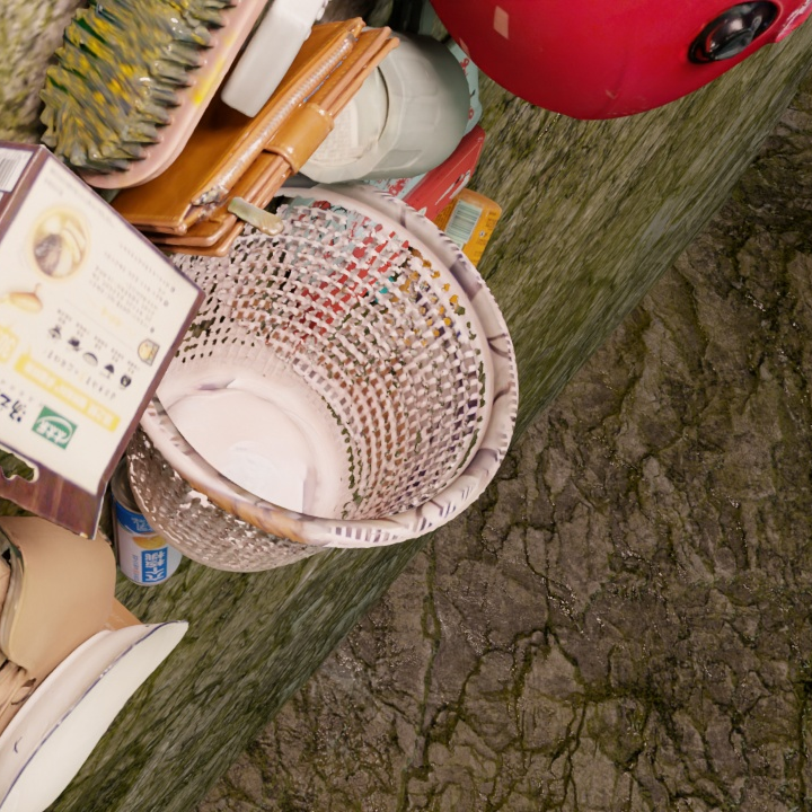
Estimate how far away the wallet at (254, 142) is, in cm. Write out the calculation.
Opposite edges: (159, 245), (385, 27)
Real size: about 14.1 cm
Size in pixels = sqrt((385 - 159)^2 + (245 - 27)^2) = 314 px
Focal length: about 1030 px
Depth = focal length * real size / size in pixels = 1030 * 14.1 / 314 = 46.3 cm
